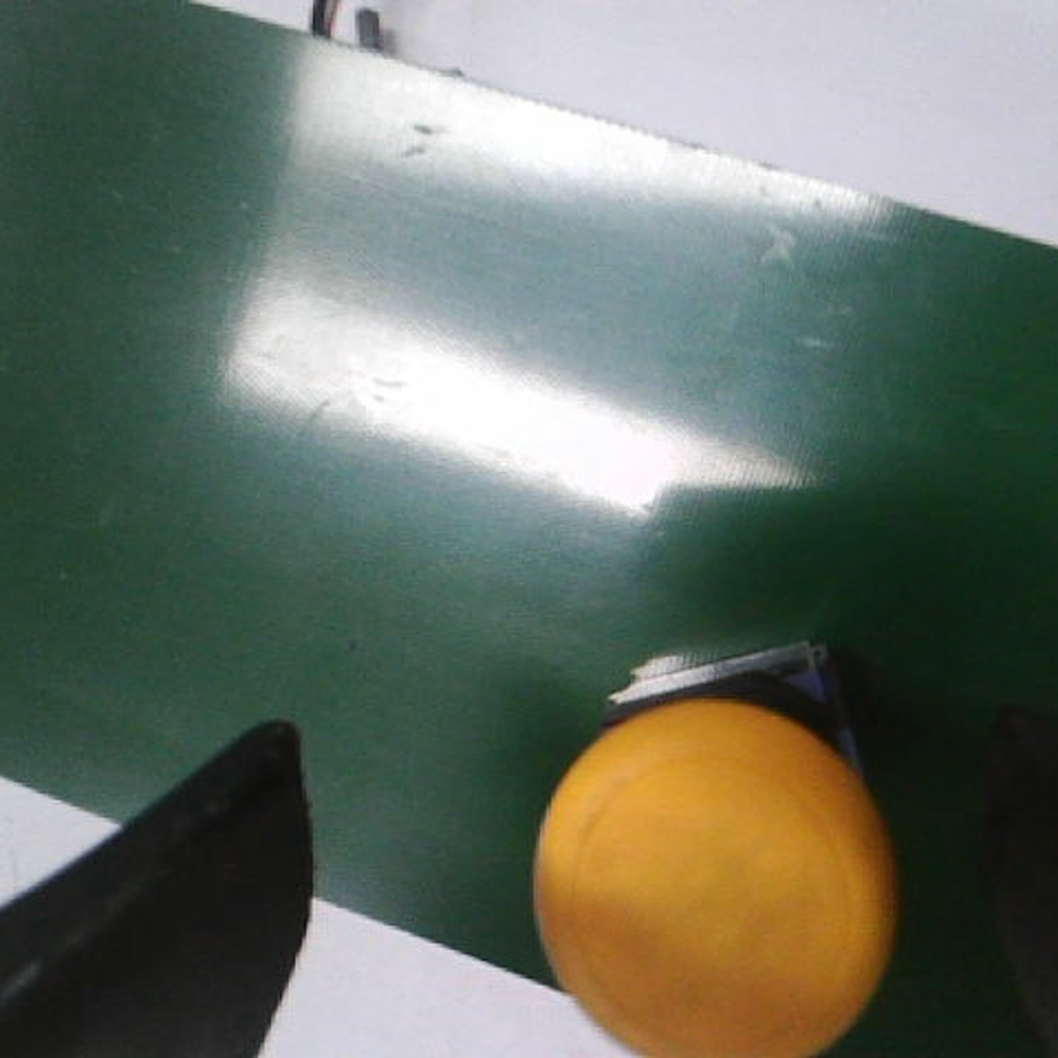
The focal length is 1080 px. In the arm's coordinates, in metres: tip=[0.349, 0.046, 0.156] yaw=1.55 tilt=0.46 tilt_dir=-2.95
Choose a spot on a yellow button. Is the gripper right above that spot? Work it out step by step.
Yellow button: pixel (719, 882)
Where the gripper would land: (670, 800)
Offset right in the picture: about 0.005 m
Offset up in the picture: about -0.009 m
Picture right, in the arm's axes = (cos(yaw), sin(yaw)) = (cos(1.55), sin(1.55)) = (0.021, 1.000)
Picture up, in the arm's axes = (-sin(yaw), cos(yaw)) = (-1.000, 0.021)
Move = offset right * picture right + offset up * picture up = 0.005 * (0.021, 1.000) + (-0.009) * (-1.000, 0.021) = (0.009, 0.005) m
New position = tip + move = (0.349, 0.046) + (0.009, 0.005) = (0.358, 0.051) m
Distance to move = sqrt(0.009^2 + 0.005^2) = 0.010 m
Lined up (within 0.02 m)? 0.010 < 0.02, so yes
